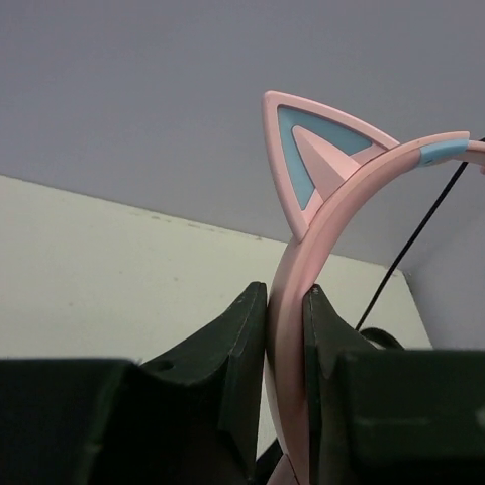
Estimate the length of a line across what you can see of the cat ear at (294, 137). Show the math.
Actual span ≈ 3.6 cm
Edges: (264, 106), (341, 184)
Span in the image = √((341 - 264)² + (184 - 106)²) = 110 px
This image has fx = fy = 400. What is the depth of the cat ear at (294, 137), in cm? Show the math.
Depth = focal length · actual span / span in the image = 400 · 3.6 / 110 = 13.1 cm
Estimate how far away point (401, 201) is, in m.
0.921
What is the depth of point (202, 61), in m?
0.600
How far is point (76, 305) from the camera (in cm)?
60.0
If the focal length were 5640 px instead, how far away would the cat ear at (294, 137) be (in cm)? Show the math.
Depth = focal length · actual span / span in the image = 5640 · 3.6 / 110 = 184.6 cm
